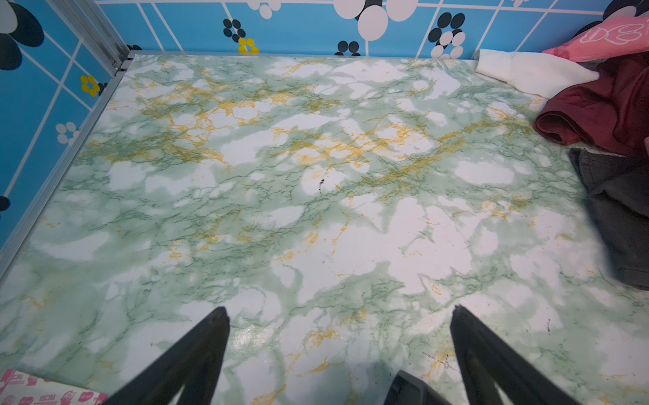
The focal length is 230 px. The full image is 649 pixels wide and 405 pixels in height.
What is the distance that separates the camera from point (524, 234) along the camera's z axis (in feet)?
0.921

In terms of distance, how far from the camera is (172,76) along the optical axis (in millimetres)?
373

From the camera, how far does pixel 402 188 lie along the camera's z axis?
0.301 meters

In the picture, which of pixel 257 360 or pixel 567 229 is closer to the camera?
pixel 257 360

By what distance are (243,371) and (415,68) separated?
48.1 cm

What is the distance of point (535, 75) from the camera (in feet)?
1.347

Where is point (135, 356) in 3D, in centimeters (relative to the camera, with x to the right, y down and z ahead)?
(-18.2, 14.2, 20.5)

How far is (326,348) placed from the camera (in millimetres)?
216

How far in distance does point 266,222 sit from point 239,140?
0.416 ft

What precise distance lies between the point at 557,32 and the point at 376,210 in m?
0.520

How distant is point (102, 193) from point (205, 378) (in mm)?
307

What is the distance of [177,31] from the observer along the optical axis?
1.330 feet

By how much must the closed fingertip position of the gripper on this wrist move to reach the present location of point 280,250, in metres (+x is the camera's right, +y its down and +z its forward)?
(-0.062, 0.013, 0.161)

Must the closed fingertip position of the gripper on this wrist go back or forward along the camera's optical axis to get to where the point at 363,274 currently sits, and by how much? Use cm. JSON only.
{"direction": "forward", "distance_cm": 15.4}

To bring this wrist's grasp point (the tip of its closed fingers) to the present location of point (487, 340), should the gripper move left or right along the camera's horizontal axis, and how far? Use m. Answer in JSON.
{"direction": "right", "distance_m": 0.049}

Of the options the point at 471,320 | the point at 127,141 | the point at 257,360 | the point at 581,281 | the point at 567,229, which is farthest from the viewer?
the point at 127,141

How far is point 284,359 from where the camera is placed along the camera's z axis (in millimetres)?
210

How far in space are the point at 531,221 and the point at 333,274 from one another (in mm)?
259

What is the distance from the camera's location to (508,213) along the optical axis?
0.293 m

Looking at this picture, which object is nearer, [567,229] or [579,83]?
[567,229]

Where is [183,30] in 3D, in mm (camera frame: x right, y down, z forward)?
(-276, -267, 405)

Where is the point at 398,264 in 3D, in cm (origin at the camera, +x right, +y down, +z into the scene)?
(7.0, 7.9, 25.6)

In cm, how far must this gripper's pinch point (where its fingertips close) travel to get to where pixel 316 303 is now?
15.2

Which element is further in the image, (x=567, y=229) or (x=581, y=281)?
(x=567, y=229)

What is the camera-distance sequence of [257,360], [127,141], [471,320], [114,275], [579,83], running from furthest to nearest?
[579,83], [127,141], [114,275], [257,360], [471,320]

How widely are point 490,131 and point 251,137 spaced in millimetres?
365

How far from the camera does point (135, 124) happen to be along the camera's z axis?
324 millimetres
